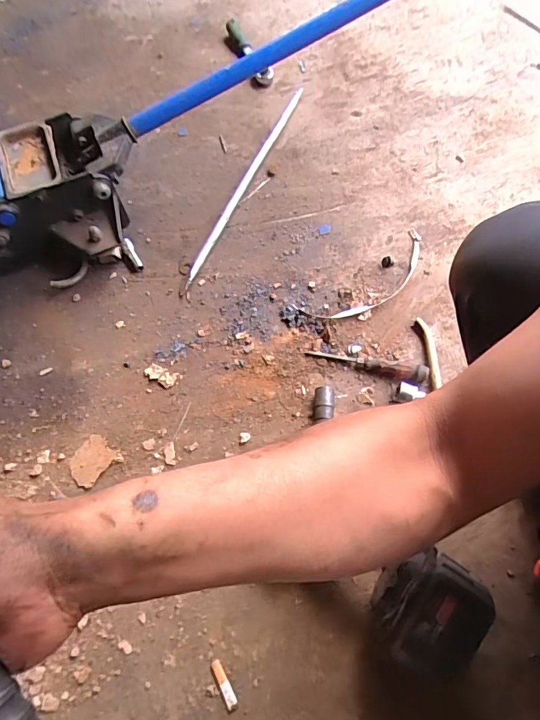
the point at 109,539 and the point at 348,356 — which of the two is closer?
the point at 109,539

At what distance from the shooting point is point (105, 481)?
0.63m

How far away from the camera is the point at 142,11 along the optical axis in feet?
3.63

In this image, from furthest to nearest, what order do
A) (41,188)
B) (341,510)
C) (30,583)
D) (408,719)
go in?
(41,188) > (408,719) > (341,510) > (30,583)

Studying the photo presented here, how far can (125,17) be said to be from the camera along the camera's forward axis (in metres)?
1.12

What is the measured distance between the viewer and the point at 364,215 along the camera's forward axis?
82.6cm

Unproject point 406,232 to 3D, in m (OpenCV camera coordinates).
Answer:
(0.247, -0.229, 0.794)

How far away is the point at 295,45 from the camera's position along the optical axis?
0.71 m

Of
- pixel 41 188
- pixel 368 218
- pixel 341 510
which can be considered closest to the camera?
pixel 341 510

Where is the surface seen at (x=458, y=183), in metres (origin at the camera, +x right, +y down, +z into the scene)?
(0.356, -0.332, 0.830)

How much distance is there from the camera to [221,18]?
107.8 centimetres

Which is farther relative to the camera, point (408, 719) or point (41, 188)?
point (41, 188)

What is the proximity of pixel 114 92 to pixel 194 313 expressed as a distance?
633 mm

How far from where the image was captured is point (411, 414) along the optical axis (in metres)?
0.29

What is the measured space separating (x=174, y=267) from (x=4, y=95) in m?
0.68

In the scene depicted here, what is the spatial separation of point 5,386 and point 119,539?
0.63 metres

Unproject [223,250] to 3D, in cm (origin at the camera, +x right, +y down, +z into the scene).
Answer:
(-8.6, -20.0, 80.6)

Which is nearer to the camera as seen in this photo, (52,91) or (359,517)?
(359,517)

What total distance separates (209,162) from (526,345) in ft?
2.61

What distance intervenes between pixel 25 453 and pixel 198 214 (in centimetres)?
51.3

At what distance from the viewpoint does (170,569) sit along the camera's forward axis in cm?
21.7

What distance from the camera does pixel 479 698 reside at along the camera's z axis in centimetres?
50.6

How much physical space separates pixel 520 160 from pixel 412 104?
0.25m
